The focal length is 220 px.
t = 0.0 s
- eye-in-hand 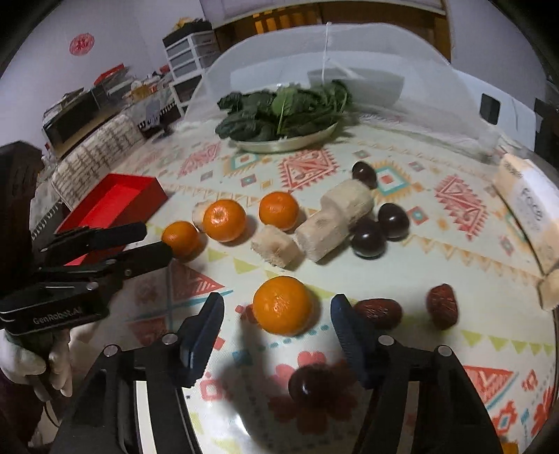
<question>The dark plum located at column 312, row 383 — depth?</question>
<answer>8.5 centimeters</answer>
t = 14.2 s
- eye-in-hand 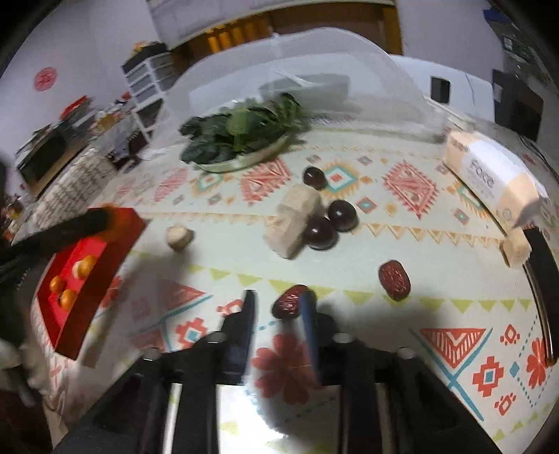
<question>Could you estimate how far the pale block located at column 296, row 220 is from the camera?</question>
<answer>17.4 centimeters</answer>
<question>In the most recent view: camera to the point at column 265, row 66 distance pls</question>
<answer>37.2 centimeters</answer>
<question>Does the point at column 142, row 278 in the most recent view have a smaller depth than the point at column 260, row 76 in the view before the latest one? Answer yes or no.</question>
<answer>yes</answer>
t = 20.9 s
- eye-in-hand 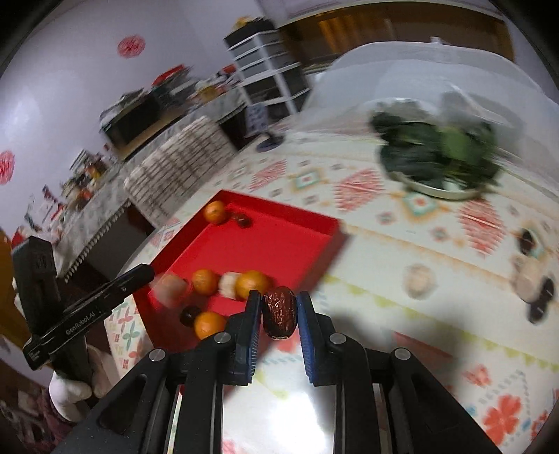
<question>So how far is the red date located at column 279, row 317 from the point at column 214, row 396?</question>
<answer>6.5 centimeters</answer>
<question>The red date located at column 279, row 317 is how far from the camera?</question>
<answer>11.0 centimeters</answer>
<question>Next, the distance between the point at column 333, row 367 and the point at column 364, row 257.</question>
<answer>16.3 centimeters</answer>
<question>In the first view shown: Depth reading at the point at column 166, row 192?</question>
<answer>27.0 centimeters</answer>
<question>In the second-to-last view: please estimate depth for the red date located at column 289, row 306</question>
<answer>14.0 centimeters</answer>
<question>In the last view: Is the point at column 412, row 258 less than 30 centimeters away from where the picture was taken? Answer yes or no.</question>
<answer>yes</answer>
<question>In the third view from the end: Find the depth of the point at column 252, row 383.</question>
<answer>10.9 centimeters</answer>
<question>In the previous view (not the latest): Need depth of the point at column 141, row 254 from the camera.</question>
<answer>23.7 centimeters</answer>
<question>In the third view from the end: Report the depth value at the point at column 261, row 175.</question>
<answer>24.1 centimeters</answer>
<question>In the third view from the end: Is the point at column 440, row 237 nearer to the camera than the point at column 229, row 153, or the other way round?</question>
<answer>the point at column 440, row 237</answer>
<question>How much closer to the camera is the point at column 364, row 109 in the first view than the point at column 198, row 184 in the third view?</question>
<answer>41.2 centimeters</answer>
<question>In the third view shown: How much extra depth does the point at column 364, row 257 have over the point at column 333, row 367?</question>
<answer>14.4 centimeters</answer>
